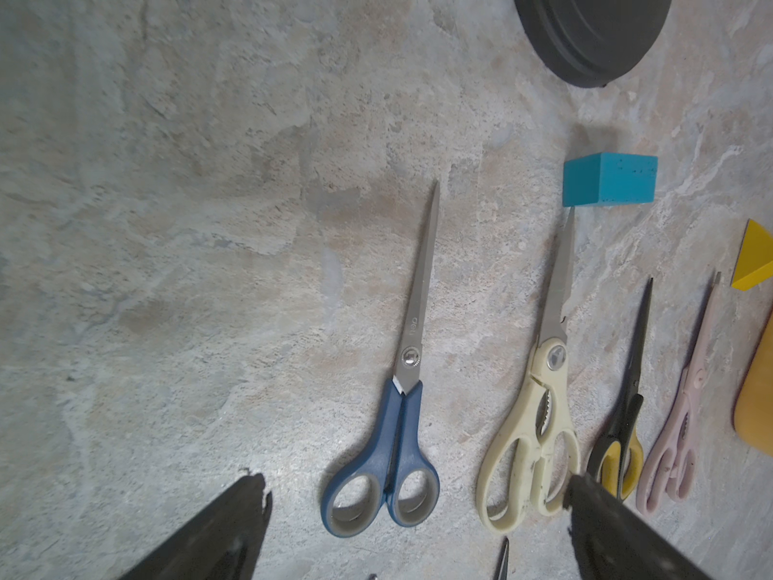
Prompt: Length of the teal block at column 603, row 178 (longest side), in meters?
Response: approx. 0.05 m

Prompt: Which of the small yellow block at column 764, row 258 and the broad bright blade at column 409, row 345 is at the greater distance from the camera?
Response: the small yellow block

Prompt: How far is the dark blue scissors at column 390, row 457 to the teal block at column 603, row 178, in meters?
Response: approx. 0.18 m

Prompt: Depth estimate for the teal block at column 603, row 178, please. Give it in meters.
Response: approx. 0.18 m

